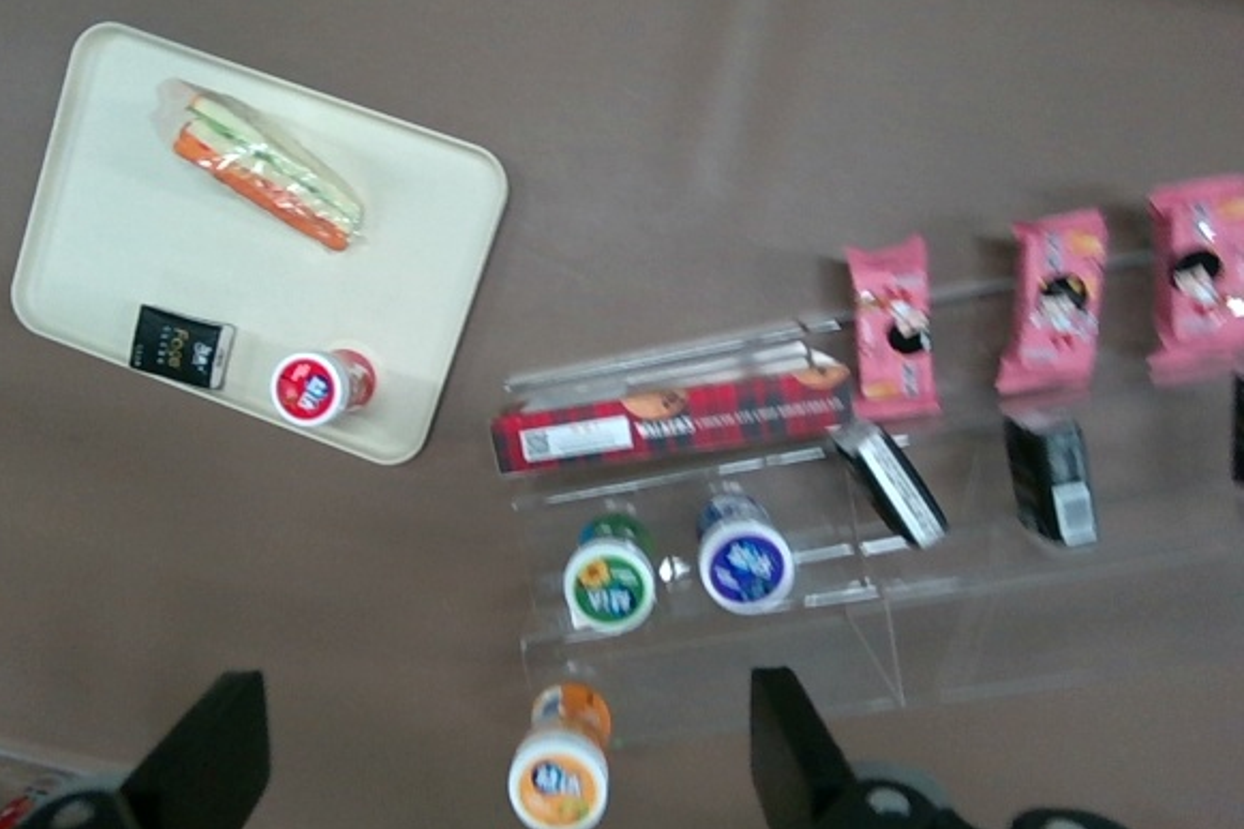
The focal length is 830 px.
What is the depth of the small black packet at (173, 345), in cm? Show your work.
Real size ≈ 7.6 cm
Edges: (135, 337), (225, 358)
Size in the image = √((225 − 135)² + (358 − 337)²) = 92 px
Distance = focal length × real size / size in the image = 830 × 7.6 / 92 = 68.6 cm
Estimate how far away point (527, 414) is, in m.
0.555
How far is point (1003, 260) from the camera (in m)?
0.615
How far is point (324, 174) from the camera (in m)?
0.658
